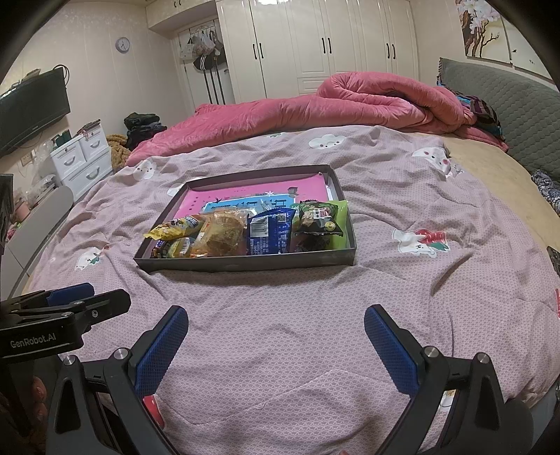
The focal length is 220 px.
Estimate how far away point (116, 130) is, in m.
1.480
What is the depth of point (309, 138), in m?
0.516
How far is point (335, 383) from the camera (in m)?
0.146
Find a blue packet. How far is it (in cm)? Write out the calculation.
Position in the image: (269, 229)
Edge pixels: (246, 232), (291, 230)
Apparent span = sqrt((291 - 246)**2 + (232 - 230)**2) = 45 px
Physical span ~ 5.2 cm
Distance = focal length * physical span / apparent span = 220 * 5.2 / 45 = 25.4 cm
